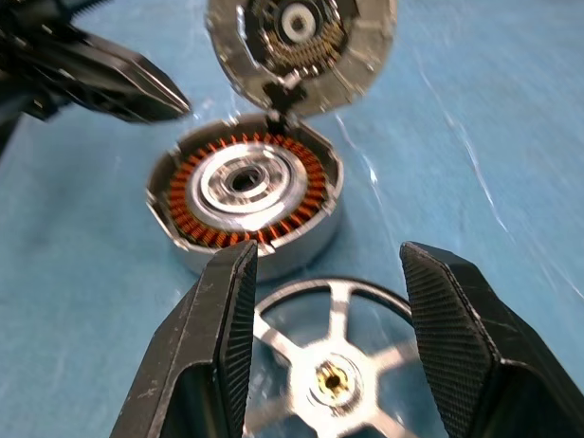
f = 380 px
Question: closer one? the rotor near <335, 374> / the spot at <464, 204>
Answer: The rotor near <335, 374>.

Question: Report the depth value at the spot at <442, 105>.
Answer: Estimated at 25.5cm.

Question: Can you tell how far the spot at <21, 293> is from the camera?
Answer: 17.6cm, roughly.

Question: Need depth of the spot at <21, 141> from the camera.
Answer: Estimated at 25.7cm.

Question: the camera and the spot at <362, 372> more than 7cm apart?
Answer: Yes.

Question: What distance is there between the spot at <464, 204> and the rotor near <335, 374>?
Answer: Around 12.4cm, point to point.

